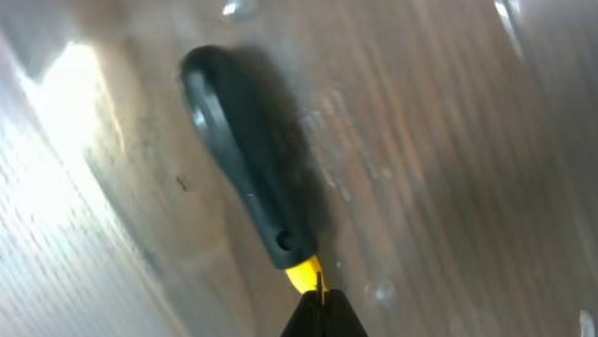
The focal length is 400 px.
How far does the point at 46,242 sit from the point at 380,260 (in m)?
0.130

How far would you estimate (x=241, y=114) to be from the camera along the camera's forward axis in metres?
0.133

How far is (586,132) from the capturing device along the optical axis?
143 mm

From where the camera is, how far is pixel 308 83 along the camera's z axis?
5.62 inches

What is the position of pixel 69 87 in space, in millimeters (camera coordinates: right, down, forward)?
(-81, -28, 146)

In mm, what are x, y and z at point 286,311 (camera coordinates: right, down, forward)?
(-5, 58, 161)

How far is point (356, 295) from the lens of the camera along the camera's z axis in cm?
15.9

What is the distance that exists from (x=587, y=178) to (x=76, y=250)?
0.199m

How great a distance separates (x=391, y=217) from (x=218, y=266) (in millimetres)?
70

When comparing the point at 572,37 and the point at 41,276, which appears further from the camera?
the point at 41,276

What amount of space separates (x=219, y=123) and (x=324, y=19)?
0.168 ft

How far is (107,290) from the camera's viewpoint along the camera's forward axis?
16.1 cm

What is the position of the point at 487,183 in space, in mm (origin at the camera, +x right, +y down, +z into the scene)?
(72, 6, 148)

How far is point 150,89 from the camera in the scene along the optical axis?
14.5 centimetres

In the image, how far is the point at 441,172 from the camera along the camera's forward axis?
14.8 centimetres

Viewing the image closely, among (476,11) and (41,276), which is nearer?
(476,11)

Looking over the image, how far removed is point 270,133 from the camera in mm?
142

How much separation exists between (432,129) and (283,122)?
0.179 feet

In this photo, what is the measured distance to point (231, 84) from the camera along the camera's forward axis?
132 millimetres

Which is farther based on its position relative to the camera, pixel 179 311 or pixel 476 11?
pixel 179 311
